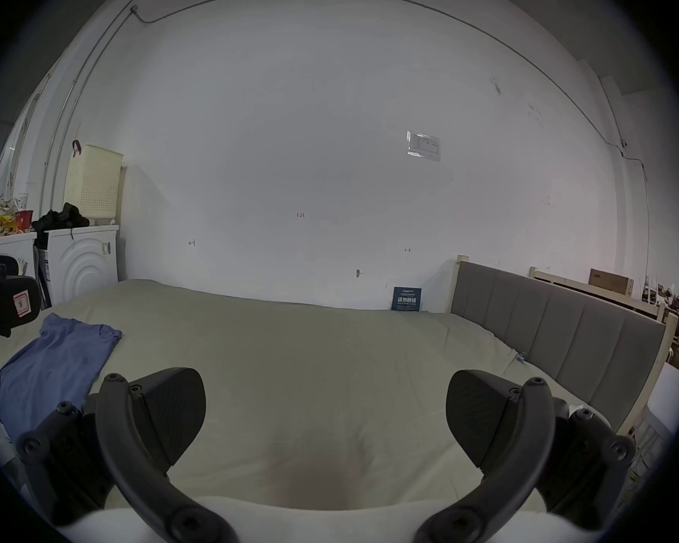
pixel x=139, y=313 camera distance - 628mm.
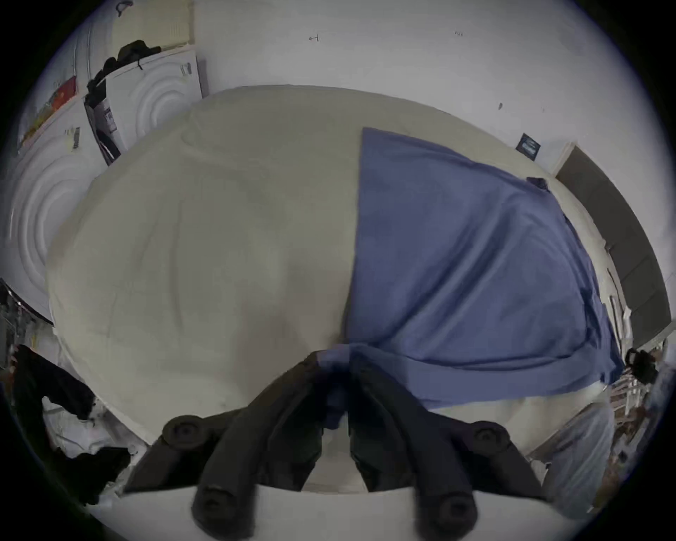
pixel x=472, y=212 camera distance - 217mm.
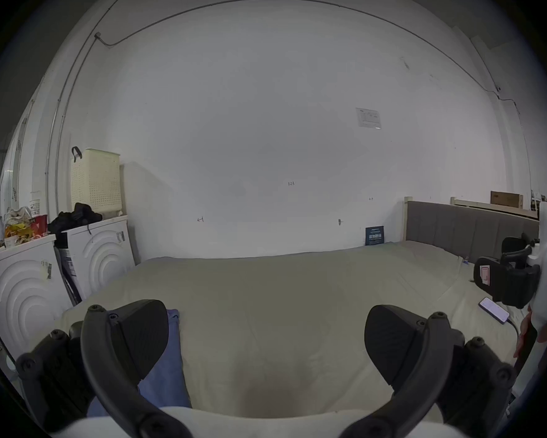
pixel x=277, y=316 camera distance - 519mm.
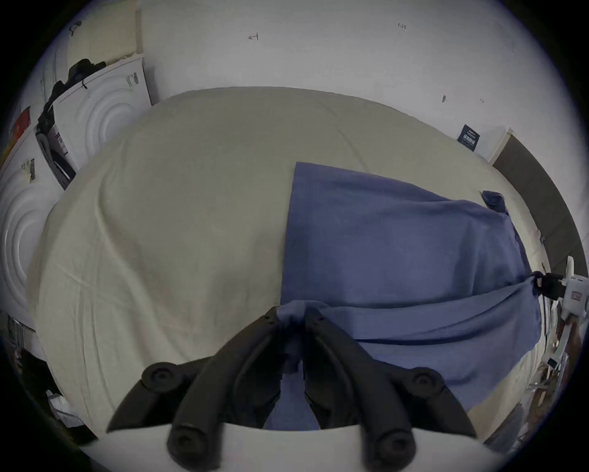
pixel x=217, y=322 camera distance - 112mm.
